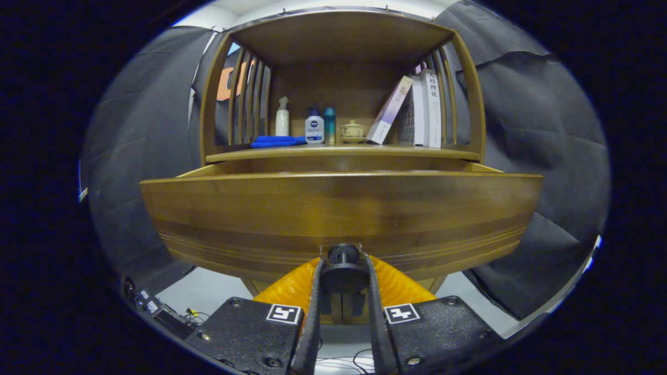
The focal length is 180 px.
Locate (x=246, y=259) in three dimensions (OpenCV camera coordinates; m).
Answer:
(-0.087, 0.081, 0.149)

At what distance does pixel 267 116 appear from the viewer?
564 mm

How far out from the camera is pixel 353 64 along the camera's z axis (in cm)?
51.1

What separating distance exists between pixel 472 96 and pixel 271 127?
0.625 meters

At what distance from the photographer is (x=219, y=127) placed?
2.714 ft

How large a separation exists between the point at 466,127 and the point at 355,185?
1058mm

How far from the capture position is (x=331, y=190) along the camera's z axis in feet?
0.419

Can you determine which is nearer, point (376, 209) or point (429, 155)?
point (376, 209)

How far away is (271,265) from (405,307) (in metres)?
0.133

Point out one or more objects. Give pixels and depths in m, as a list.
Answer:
- wooden drawer (342, 213): 0.133 m
- blue cloth (276, 141): 0.465 m
- white lotion bottle (314, 127): 0.542 m
- white spray bottle (282, 117): 0.537 m
- small lidded cup (352, 130): 0.512 m
- dark round knob (343, 269): 0.102 m

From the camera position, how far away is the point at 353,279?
101 mm

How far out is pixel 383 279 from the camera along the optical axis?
101 millimetres

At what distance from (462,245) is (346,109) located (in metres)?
0.578

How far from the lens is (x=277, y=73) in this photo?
524 mm

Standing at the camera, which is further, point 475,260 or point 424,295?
point 475,260

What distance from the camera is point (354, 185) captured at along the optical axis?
4.96 inches

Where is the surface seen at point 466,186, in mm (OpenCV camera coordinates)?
(111, -1, 121)
